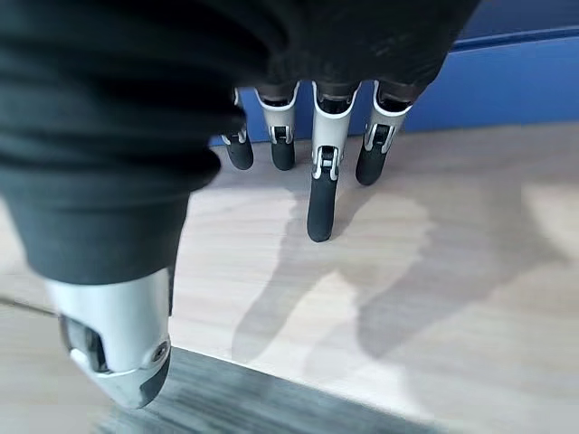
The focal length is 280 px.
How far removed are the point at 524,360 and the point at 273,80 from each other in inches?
5.34

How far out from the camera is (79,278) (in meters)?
0.067

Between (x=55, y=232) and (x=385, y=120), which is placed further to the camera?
(x=385, y=120)

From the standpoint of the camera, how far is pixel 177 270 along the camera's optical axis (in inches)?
8.06

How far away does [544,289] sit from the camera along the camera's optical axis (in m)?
0.116

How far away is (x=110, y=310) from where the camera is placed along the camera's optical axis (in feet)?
0.233

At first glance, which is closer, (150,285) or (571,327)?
(150,285)

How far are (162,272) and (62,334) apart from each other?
0.033m

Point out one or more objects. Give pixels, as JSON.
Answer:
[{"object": "blue folder", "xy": [507, 90]}]

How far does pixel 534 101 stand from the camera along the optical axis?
140 mm

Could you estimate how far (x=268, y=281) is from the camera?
0.170 meters

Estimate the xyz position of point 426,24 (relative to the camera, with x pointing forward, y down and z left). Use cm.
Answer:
(6.3, -4.5, -3.3)

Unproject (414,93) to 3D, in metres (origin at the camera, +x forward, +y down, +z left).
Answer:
(0.105, -0.050, -0.051)

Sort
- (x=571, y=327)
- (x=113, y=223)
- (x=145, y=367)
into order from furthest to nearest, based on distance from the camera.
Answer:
(x=571, y=327)
(x=145, y=367)
(x=113, y=223)

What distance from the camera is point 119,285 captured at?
0.070m

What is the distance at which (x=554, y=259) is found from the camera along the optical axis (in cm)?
12.0

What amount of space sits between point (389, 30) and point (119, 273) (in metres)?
0.083

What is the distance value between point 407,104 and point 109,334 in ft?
0.437
